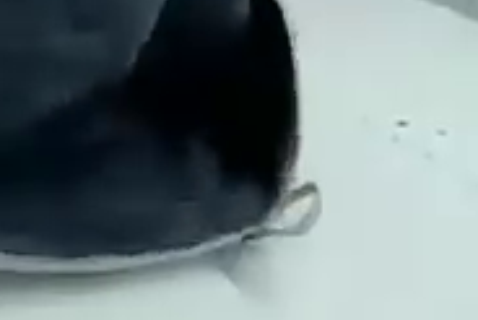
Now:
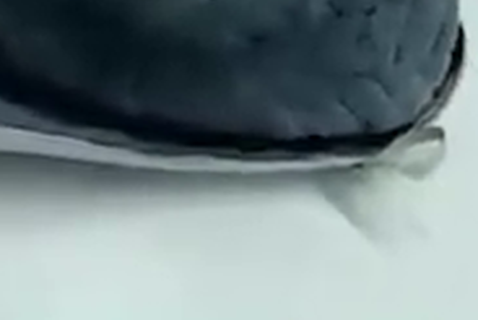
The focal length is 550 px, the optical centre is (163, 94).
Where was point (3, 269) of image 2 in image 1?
out of view
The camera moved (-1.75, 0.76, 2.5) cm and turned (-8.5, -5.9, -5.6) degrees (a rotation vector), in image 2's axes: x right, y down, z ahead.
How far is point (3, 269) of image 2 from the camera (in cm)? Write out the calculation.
In image 1: out of view, so can't triangulate
Depth by eye ~ 15.3 cm
